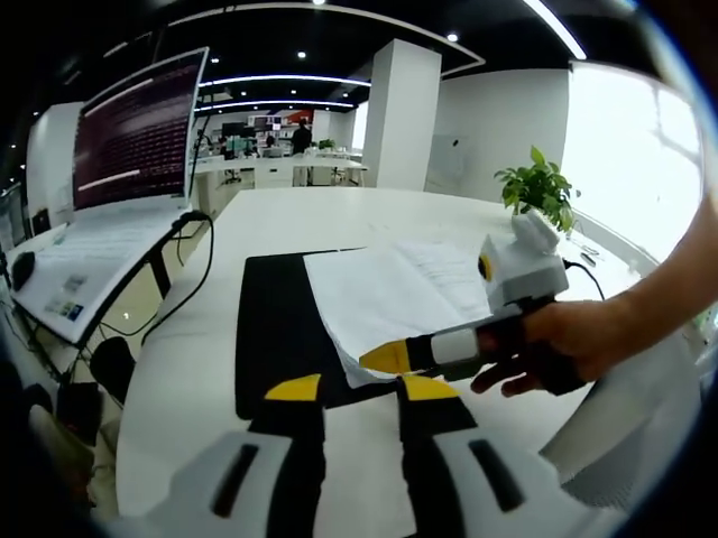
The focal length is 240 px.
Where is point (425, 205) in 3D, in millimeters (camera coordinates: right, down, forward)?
(272, -269, 953)

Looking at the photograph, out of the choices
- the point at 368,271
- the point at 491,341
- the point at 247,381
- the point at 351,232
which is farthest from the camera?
the point at 351,232

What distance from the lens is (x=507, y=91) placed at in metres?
1.993

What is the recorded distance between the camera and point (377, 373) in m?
0.229

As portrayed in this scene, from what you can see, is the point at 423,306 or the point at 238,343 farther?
the point at 423,306

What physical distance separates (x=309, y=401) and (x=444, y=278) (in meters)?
0.367

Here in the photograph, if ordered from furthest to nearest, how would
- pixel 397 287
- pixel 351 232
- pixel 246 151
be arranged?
1. pixel 246 151
2. pixel 351 232
3. pixel 397 287

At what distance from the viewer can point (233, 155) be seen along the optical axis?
4.337m

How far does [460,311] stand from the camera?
1.070 feet

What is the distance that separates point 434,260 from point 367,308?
208 mm

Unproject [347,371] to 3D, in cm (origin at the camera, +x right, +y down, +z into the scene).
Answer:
(-1.5, 10.8, 23.2)

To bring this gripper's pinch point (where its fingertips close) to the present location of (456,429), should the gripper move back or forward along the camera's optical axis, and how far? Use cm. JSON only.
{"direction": "back", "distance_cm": 5.3}

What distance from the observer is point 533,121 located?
5.923 ft

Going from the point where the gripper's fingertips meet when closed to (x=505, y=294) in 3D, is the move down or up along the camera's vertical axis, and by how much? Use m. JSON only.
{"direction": "up", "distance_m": 0.040}

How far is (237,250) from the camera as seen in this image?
444 millimetres

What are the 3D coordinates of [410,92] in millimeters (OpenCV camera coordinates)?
(606, -2216, 2310)

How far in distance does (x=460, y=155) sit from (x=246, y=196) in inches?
124.45

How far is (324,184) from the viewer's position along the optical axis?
186.36 inches

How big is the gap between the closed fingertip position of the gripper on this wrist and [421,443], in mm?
57

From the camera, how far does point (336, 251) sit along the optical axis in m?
0.478

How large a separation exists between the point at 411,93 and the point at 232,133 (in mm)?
4039

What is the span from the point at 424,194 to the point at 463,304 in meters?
0.975

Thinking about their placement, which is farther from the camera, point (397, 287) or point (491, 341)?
point (397, 287)

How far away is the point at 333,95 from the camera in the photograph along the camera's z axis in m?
5.362

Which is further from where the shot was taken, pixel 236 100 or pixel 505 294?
pixel 236 100

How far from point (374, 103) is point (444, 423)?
11.208 ft

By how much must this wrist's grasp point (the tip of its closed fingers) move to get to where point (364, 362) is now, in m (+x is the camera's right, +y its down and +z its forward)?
(-0.001, 0.023, 0.080)
